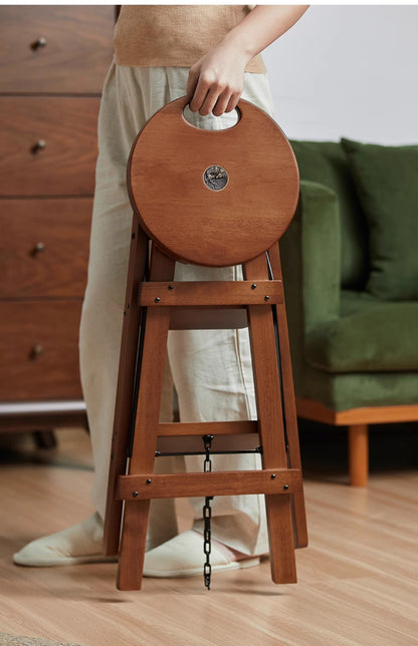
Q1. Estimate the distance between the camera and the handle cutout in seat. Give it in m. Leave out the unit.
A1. 2.60

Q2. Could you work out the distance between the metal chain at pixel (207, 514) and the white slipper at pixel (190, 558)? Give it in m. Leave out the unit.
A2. 0.14

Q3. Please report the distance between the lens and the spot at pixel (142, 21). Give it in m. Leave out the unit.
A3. 2.64

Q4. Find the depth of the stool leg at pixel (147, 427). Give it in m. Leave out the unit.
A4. 2.49

